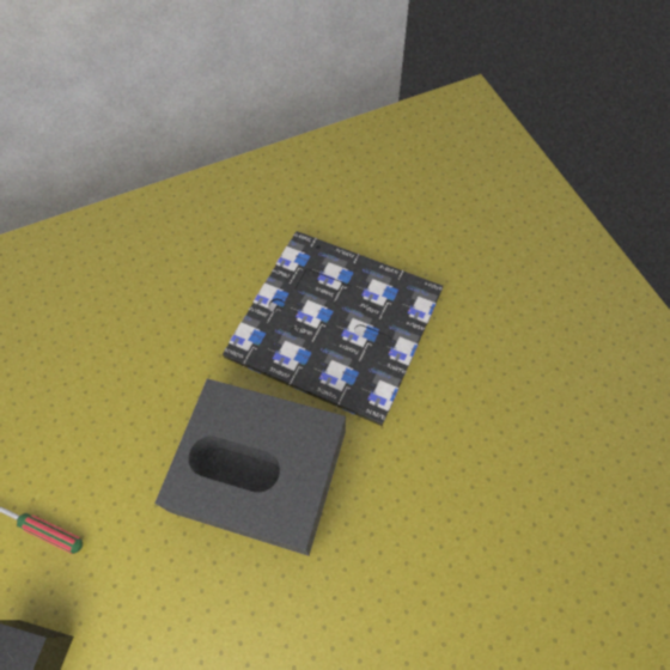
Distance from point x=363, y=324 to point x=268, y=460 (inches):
7 inches
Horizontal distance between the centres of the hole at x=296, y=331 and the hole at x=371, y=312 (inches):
3 inches
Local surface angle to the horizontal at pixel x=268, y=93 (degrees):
90°
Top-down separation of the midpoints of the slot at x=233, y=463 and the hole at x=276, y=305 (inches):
7 inches
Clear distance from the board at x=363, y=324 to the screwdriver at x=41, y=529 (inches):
9 inches
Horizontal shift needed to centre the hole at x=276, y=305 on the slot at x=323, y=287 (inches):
2 inches
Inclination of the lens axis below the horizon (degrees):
64°
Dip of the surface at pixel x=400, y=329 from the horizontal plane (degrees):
0°
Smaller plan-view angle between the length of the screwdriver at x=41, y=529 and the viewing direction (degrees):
65°
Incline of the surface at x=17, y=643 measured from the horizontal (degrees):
0°
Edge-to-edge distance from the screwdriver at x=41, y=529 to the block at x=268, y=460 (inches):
3 inches
